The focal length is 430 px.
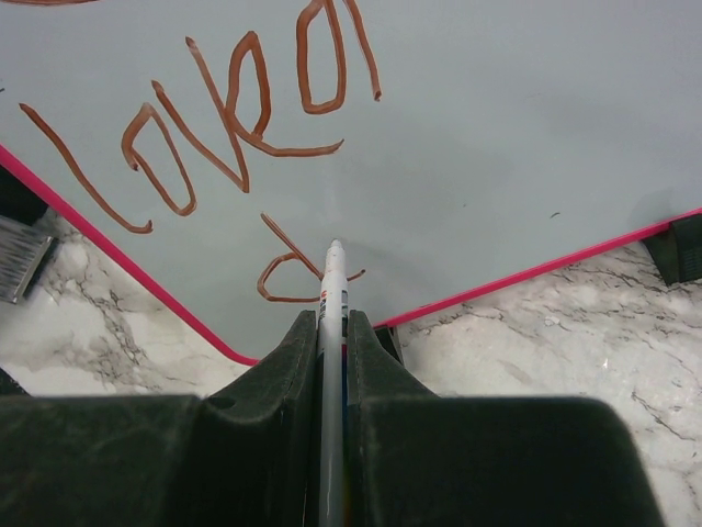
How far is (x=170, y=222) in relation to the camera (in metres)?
0.184

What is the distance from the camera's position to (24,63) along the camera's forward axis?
13.9 centimetres

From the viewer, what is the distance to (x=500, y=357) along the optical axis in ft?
0.758

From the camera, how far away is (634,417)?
8.00 inches

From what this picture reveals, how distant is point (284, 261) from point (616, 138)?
15.1 centimetres

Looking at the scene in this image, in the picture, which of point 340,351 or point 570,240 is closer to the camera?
point 340,351

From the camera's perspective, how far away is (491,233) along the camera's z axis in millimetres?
200

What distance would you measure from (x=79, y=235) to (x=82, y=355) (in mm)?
107

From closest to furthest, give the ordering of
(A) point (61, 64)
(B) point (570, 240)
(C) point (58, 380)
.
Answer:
1. (A) point (61, 64)
2. (B) point (570, 240)
3. (C) point (58, 380)

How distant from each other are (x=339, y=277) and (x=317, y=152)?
50 millimetres

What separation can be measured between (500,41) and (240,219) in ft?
0.397

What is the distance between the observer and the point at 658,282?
0.215m

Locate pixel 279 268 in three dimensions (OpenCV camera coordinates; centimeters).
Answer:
(-3.6, 0.1, 20.6)

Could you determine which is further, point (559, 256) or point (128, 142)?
point (559, 256)

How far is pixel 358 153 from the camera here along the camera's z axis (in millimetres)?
170

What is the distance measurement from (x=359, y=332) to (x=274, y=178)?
0.273 feet

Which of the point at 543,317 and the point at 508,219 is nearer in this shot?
the point at 508,219

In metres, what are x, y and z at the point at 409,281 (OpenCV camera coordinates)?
(0.028, 0.008, 0.218)

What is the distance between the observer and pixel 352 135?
165 mm

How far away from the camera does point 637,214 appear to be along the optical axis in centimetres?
19.7

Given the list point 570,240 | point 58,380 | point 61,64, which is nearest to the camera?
point 61,64

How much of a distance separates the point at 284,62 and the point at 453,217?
0.315 feet

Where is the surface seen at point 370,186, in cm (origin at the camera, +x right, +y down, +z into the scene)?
(0.7, -3.3, 18.0)
